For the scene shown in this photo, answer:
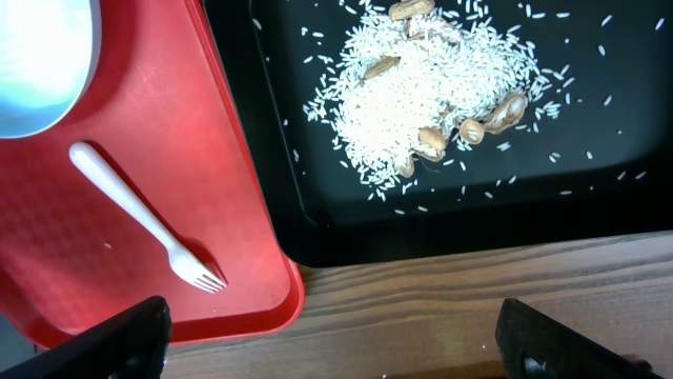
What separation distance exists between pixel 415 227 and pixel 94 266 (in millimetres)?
282

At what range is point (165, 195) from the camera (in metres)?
0.263

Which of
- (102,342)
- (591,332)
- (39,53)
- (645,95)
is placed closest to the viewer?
(102,342)

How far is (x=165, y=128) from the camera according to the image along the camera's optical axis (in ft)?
0.790

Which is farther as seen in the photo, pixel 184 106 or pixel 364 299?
pixel 364 299

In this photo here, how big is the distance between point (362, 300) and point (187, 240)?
15.2 centimetres

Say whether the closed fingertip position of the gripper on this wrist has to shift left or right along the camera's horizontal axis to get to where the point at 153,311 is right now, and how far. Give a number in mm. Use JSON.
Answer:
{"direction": "left", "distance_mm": 46}

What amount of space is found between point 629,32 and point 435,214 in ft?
0.486

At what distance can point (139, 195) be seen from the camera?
0.266 m

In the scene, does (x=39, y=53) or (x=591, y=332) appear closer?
(x=39, y=53)

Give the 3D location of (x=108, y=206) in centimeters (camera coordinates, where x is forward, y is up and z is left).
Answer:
(27.3, -1.5, 18.1)

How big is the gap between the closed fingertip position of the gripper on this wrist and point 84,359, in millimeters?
56

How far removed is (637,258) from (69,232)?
445mm

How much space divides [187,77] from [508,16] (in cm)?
19.9

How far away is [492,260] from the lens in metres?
0.254

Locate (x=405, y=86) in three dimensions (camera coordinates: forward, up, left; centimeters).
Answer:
(20.1, 6.0, -4.2)

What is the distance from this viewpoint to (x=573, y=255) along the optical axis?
0.245m

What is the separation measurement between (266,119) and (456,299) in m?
0.202

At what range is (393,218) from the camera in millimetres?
248

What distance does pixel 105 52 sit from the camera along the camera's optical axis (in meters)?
0.224

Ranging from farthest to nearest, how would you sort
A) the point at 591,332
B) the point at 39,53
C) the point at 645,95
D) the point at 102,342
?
the point at 591,332
the point at 39,53
the point at 645,95
the point at 102,342

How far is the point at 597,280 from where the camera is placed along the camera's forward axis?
0.824ft

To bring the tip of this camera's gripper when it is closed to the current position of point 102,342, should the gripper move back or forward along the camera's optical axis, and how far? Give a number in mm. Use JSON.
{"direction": "back", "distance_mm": 27}

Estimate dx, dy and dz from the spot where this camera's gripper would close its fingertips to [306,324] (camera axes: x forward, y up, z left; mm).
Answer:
(207, -86, 24)

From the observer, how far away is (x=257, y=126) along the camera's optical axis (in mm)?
207

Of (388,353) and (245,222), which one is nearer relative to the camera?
(245,222)

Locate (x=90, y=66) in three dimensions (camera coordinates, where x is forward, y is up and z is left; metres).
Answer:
(0.206, 0.074, 0.148)
